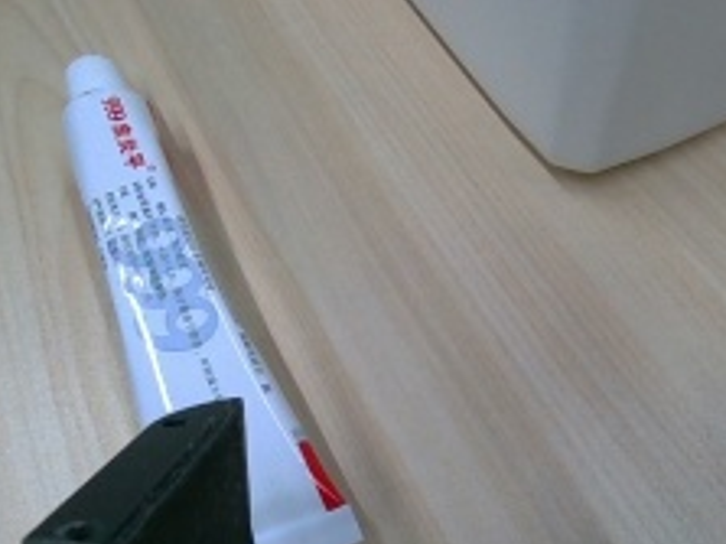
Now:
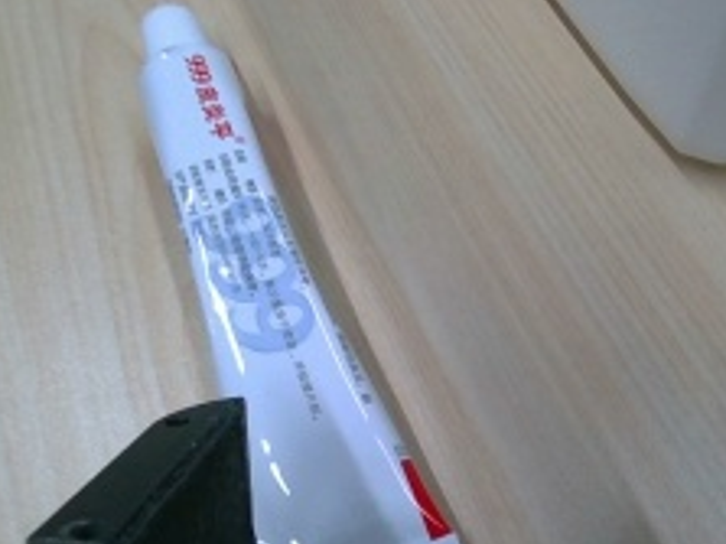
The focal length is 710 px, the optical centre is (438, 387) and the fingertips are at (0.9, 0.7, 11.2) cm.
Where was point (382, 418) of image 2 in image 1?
[281, 405]
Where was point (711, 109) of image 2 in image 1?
[571, 118]
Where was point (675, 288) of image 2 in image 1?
[553, 283]
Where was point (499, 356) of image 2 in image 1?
[393, 349]
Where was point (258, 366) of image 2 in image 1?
[168, 364]
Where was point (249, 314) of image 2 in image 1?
[158, 319]
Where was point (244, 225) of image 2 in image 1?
[155, 242]
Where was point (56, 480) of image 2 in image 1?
out of view
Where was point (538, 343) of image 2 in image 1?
[429, 336]
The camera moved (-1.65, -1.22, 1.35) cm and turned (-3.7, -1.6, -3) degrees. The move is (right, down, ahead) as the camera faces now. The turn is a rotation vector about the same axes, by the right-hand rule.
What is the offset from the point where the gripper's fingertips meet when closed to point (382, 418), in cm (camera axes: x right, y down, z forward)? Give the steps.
Match in image 1: (281, 405)
Lens distortion: small
Corrected for the turn = (281, 405) rotated by (3.7, 1.6, 3) degrees = (302, 351)
Disparity in x = 302 - 382 = -80 px
Pixels from centre = 302 - 438 = -136 px
Depth = (focal length × move right - pixels from centre × move ahead) / disparity = (710 × (-1.65) - (-136) × 1.35) / (-80) = (-1171.5 - (-183.6)) / (-80) = -987.9 / (-80) = 12.3 cm
Right of the camera = (x - centre x) × depth / focal length = (382 - 438) × 12.3 / 710 = -1.0 cm
Down from the camera = (y - centre y) × depth / focal length = (418 - 387) × 12.3 / 710 = 0.5 cm
Offset = (right, down, depth) - fingertips = (-1.0, 0.5, 12.3) - (0.9, 0.7, 11.2) = (-1.9, -0.2, 1.1) cm
Is that point where the fingertips would close? maybe
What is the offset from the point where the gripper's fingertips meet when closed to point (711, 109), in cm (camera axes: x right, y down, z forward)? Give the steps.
Match in image 1: (571, 118)
Lens distortion: small
Corrected for the turn = (571, 118) rotated by (3.7, 1.6, 3) degrees = (611, 71)
Disparity in x = 611 - 711 = -100 px
Pixels from centre = 611 - 438 = 173 px
Depth = (focal length × move right - pixels from centre × move ahead) / disparity = (710 × (-1.65) - 173 × 1.35) / (-100) = (-1171.5 - 233.55) / (-100) = -1405.05 / (-100) = 14.1 cm
Right of the camera = (x - centre x) × depth / focal length = (711 - 438) × 14.1 / 710 = 5.4 cm
Down from the camera = (y - centre y) × depth / focal length = (109 - 387) × 14.1 / 710 = -5.5 cm
Offset = (right, down, depth) - fingertips = (5.4, -5.5, 14.1) - (0.9, 0.7, 11.2) = (4.5, -6.2, 2.9) cm
Is that point where the fingertips would close? no
